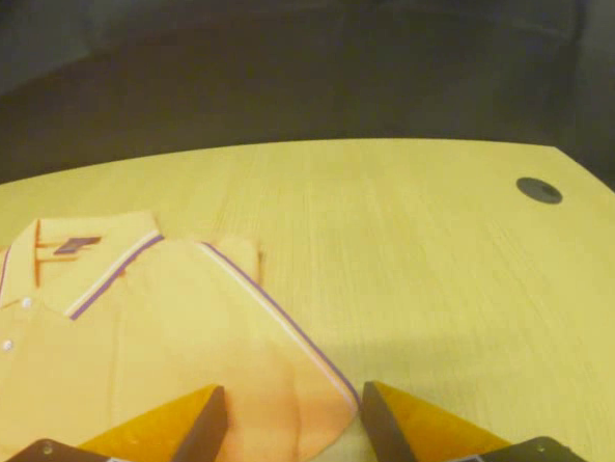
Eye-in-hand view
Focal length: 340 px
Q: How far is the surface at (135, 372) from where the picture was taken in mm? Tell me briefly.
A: 142 mm from the camera.
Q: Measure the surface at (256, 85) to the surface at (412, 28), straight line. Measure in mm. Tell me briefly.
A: It comes to 197 mm.
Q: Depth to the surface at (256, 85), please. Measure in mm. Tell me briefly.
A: Maybe 349 mm.
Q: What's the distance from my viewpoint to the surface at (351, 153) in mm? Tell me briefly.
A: Roughly 368 mm.
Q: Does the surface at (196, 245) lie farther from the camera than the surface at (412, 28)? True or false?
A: false
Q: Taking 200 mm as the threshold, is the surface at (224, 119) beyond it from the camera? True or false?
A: true
